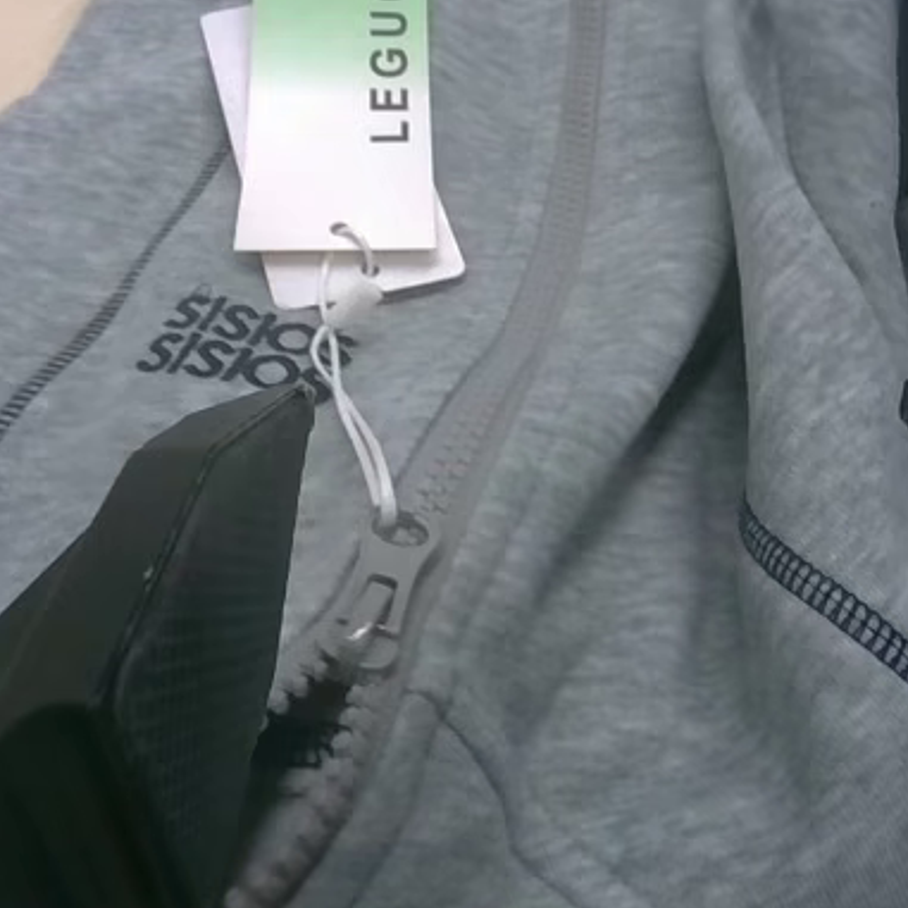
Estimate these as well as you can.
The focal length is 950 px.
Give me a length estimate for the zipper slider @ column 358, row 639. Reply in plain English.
The length of the zipper slider @ column 358, row 639 is about 25 mm.
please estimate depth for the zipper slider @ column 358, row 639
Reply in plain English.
In camera coordinates, the zipper slider @ column 358, row 639 has a depth of 124 mm.
